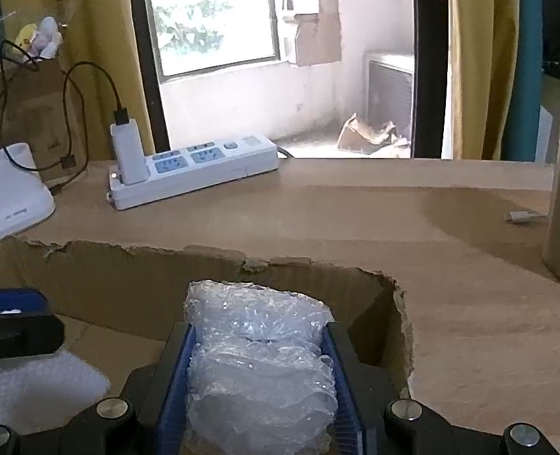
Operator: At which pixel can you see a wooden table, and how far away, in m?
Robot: x=493, y=336, 0.225 m
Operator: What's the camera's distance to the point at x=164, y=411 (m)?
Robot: About 0.078 m
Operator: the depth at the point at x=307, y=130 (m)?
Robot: About 2.530 m
